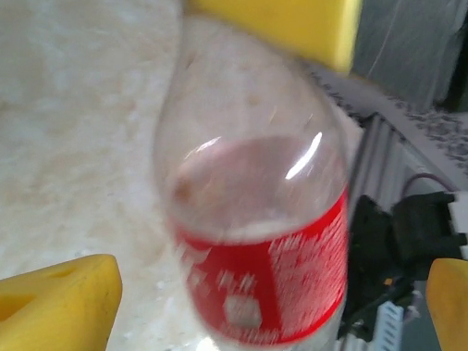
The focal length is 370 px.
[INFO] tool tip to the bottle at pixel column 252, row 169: 1.2in
